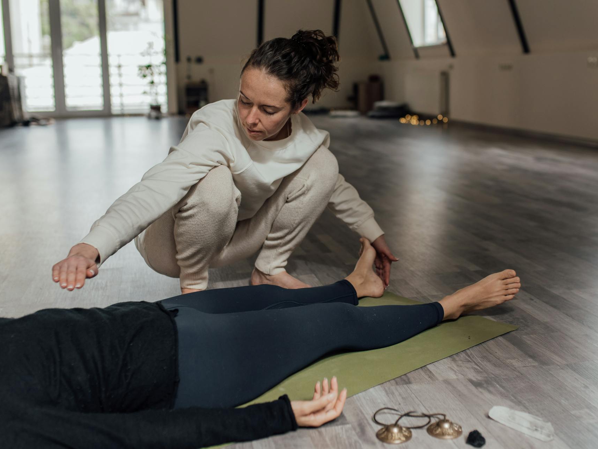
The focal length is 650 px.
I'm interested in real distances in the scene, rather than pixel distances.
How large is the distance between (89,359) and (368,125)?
279 inches

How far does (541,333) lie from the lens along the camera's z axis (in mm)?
1616

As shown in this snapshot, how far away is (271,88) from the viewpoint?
4.85ft

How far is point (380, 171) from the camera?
435 cm

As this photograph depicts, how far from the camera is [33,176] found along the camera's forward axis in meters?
4.20

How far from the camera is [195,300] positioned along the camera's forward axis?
1.37 meters

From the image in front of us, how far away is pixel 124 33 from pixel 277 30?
7.65ft

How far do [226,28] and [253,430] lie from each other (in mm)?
9525

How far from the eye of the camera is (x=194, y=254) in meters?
1.71

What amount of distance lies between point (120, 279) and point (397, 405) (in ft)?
3.74

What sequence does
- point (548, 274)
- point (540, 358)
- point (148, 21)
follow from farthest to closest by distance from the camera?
point (148, 21), point (548, 274), point (540, 358)

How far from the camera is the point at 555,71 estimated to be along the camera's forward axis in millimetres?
5954

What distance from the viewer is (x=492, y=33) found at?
22.8 ft

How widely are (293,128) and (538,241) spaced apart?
1240 millimetres

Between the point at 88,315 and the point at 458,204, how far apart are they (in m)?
2.52

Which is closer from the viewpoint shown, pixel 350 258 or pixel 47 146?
pixel 350 258

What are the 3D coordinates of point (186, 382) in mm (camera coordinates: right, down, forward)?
(-191, 268, 1099)

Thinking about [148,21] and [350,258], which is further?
[148,21]

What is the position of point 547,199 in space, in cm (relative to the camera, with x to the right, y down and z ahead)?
(129, -13, 337)

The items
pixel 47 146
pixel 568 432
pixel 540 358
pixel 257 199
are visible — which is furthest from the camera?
pixel 47 146

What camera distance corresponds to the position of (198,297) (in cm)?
138

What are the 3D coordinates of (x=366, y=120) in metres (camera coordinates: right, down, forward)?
(0.90, -1.40, 8.69)

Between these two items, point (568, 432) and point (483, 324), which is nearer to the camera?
point (568, 432)
